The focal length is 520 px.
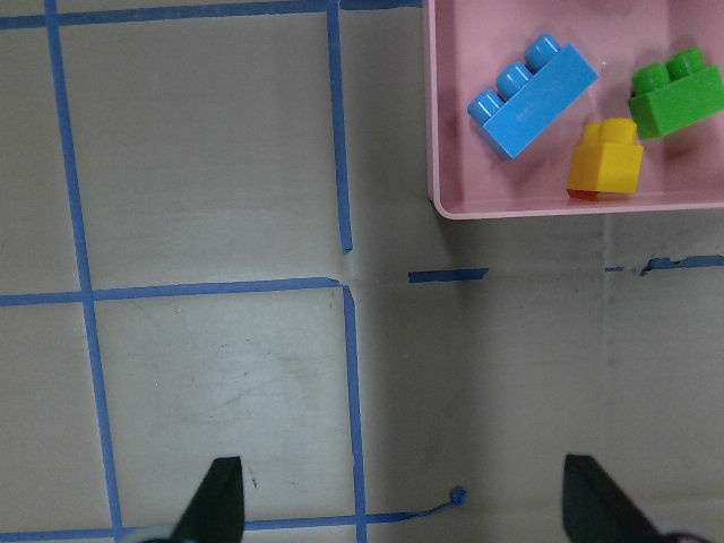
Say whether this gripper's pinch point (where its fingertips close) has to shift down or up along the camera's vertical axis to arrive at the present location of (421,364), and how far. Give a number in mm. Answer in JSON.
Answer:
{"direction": "down", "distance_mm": 29}

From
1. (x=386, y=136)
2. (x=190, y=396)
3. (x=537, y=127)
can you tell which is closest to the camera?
(x=537, y=127)

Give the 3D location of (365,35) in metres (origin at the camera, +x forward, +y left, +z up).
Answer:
(0.451, -0.001, 0.205)

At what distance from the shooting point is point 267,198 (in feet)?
1.545

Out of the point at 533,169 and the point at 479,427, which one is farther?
the point at 479,427

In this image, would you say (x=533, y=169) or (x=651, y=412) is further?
(x=651, y=412)

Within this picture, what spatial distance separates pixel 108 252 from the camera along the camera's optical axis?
47.6 cm

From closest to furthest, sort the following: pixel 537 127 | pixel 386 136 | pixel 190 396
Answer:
pixel 537 127, pixel 386 136, pixel 190 396

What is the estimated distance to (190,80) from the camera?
45.5 cm

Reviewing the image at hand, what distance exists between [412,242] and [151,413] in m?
0.296

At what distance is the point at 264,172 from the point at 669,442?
0.466m

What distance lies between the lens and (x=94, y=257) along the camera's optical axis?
1.563 feet

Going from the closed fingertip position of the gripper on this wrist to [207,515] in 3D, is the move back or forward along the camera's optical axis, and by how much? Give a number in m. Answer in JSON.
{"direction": "back", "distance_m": 0.046}

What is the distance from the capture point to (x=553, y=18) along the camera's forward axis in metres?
0.450

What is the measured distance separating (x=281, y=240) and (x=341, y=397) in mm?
159

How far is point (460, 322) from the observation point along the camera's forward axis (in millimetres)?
491

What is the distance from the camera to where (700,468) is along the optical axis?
1.695 ft

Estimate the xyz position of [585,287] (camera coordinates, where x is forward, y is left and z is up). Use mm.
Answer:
(488, -205, -13)

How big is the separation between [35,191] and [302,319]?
263mm

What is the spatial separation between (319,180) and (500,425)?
0.290 meters

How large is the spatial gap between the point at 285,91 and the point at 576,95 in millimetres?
244

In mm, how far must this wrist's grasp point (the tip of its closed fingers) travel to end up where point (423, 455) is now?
372

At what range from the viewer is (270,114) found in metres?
0.460

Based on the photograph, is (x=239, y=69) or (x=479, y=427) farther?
(x=479, y=427)

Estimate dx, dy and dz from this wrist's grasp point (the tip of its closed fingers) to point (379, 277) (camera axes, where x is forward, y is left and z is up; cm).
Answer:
(32.3, -0.1, 5.4)

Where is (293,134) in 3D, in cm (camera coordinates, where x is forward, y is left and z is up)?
(46.3, 6.3, 12.3)

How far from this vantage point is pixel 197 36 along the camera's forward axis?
0.449 meters
